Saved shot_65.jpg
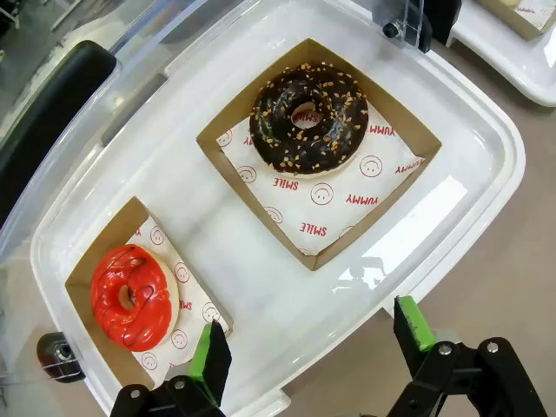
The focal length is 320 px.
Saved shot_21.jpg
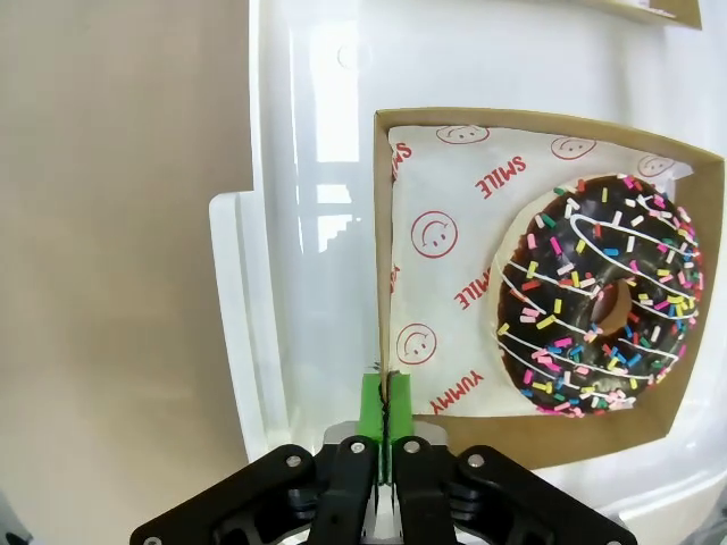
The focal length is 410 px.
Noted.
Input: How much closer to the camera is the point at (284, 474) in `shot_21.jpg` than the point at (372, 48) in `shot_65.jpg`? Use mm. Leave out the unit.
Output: 142
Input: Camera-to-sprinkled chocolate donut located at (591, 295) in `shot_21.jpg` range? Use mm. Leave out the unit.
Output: 119
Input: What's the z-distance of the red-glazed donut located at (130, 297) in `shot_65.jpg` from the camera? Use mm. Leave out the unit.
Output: 250
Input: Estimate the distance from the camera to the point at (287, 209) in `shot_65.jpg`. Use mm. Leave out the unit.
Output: 236
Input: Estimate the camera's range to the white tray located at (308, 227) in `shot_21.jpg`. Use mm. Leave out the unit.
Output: 148
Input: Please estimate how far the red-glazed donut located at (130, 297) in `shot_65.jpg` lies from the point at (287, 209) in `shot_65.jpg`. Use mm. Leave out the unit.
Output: 158
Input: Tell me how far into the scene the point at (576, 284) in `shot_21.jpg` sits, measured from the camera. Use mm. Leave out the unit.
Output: 119
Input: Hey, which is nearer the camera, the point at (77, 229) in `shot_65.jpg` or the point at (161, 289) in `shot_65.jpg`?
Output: point at (161, 289) in `shot_65.jpg`
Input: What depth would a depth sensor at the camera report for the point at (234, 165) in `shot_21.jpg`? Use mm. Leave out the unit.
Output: 151
